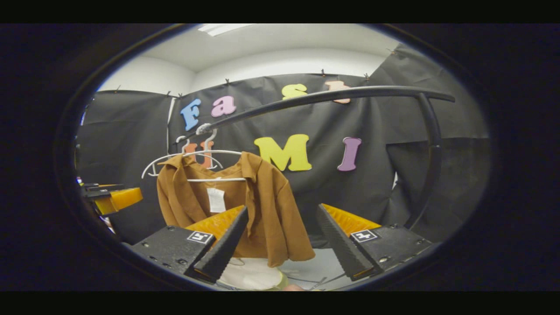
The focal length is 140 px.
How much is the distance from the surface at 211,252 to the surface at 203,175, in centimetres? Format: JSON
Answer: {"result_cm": 38.9}
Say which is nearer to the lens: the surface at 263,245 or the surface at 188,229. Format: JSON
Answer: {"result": "surface at 188,229"}
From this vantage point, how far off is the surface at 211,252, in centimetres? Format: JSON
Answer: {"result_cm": 6.8}
